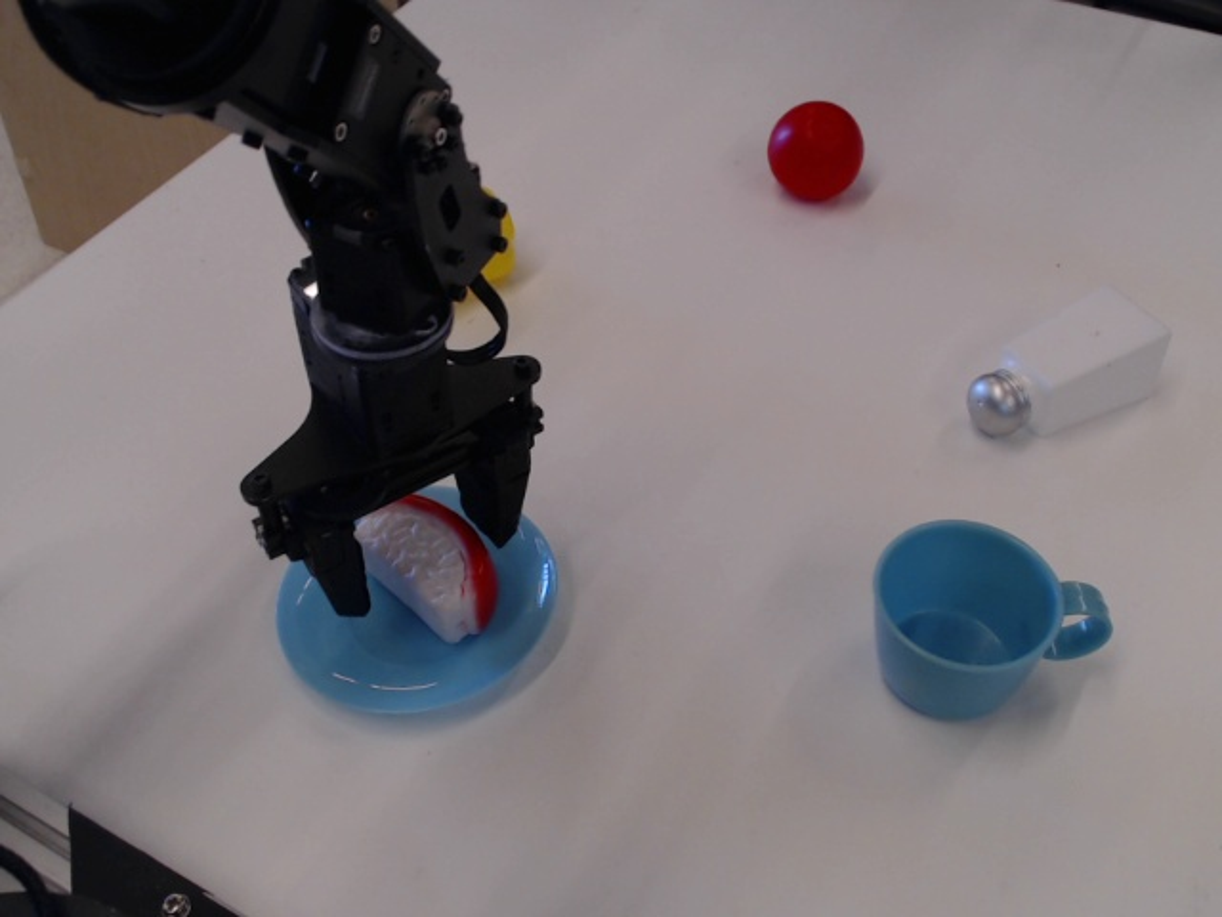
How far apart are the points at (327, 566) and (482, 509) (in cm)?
6.7
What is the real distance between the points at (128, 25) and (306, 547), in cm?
19.2
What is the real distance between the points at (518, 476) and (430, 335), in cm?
8.2
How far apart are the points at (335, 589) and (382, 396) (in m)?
0.073
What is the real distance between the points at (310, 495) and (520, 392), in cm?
7.4
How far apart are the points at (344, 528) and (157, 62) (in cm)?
17.9
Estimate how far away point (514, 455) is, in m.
0.382
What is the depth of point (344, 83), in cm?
24.5
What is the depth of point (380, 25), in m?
0.248
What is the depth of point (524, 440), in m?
0.381
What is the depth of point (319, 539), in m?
0.349
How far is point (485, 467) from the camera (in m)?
0.382
